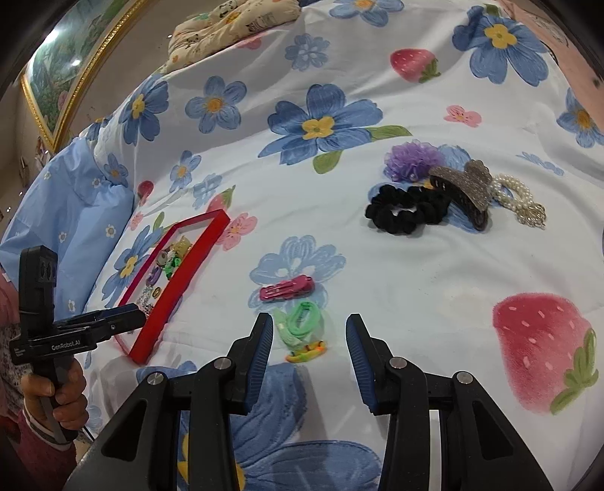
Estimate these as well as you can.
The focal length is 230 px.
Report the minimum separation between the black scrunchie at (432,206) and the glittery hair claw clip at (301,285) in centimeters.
8.3 centimetres
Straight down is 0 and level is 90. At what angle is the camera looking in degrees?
49 deg
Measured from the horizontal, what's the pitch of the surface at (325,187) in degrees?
0 deg
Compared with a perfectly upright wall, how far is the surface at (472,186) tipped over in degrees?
78 deg
